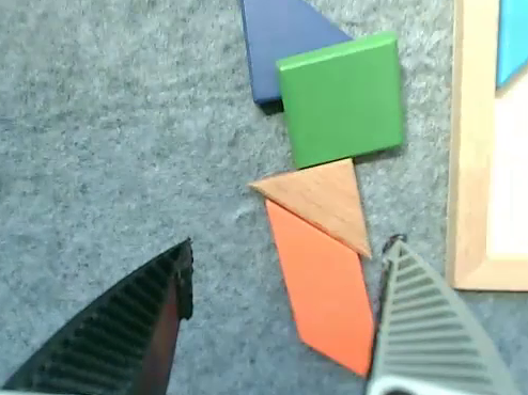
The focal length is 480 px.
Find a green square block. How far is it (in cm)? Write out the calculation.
Position in the image: (341, 94)
Opposite edges: (284, 113), (400, 87)
Apparent span = √((400 − 284)² + (113 − 87)²) = 119 px
Real span ≈ 3.5 cm
Depth = focal length × real span / apparent span = 480 × 3.5 / 119 = 14.1 cm
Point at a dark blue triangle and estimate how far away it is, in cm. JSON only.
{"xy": [284, 27], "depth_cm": 15.4}
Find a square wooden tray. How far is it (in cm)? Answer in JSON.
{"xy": [505, 155], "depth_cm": 15.6}
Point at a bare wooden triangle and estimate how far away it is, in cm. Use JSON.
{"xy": [322, 192], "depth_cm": 15.7}
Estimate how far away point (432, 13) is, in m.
0.158
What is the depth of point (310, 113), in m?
0.150
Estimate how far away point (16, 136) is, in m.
0.175
